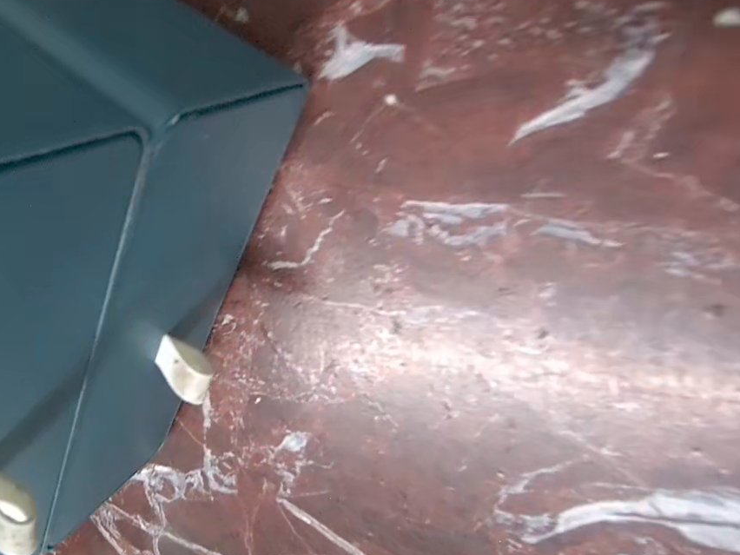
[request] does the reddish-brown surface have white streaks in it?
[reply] yes, it has white streaks running through it.
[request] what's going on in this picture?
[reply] a dark teal, angular object with small cream-coloured pieces on it is on the left, against a shiny reddish-brown marbled surface with white veins.
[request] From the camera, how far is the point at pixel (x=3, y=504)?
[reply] 4.9 in
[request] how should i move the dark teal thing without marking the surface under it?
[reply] lift it, don't drag it
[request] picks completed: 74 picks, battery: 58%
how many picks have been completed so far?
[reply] 74 picks
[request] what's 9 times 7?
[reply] 63
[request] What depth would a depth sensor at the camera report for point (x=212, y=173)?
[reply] 6.0 in
